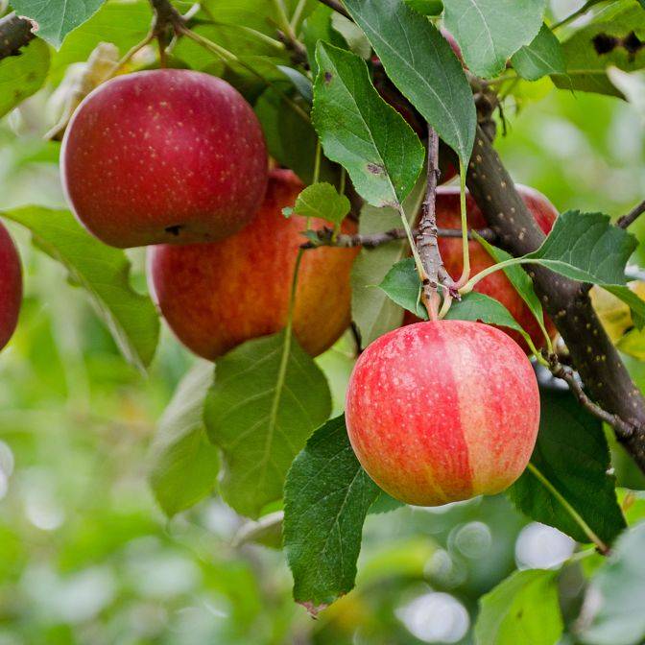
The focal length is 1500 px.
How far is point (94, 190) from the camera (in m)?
0.569
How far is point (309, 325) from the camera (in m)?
0.636
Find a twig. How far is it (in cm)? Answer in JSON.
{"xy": [380, 238], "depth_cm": 55.3}
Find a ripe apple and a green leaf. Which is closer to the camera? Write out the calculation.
Ripe apple: at (254, 281), depth ~ 62.7 cm
Green leaf: at (324, 516), depth ~ 53.0 cm
Compare the depths: 53.0 < 62.7
Closer to the camera: green leaf
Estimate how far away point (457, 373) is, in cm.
46.7
